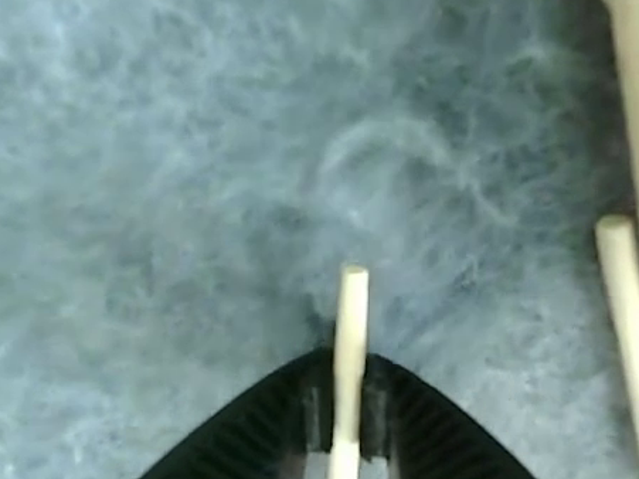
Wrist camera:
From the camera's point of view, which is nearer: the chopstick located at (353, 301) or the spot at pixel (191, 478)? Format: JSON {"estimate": "spot at pixel (191, 478)"}
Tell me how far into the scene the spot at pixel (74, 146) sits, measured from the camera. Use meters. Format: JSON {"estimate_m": 0.108}
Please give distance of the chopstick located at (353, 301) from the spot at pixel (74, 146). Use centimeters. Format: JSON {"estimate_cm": 5.2}
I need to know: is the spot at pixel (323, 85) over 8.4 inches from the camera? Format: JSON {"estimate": false}
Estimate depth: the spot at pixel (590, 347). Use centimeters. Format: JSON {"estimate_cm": 11.1}
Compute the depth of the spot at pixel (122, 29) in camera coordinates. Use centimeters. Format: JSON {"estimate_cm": 9.9}
